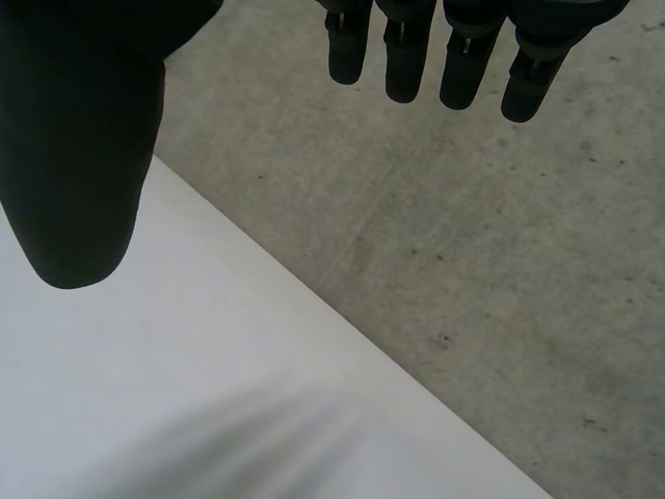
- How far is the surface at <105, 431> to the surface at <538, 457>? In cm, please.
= 54.3
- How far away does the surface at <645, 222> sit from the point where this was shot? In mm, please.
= 513
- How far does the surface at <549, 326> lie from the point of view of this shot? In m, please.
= 0.547
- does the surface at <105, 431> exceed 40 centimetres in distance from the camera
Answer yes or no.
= no
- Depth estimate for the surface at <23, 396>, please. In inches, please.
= 8.5
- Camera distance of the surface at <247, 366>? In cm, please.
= 36.5
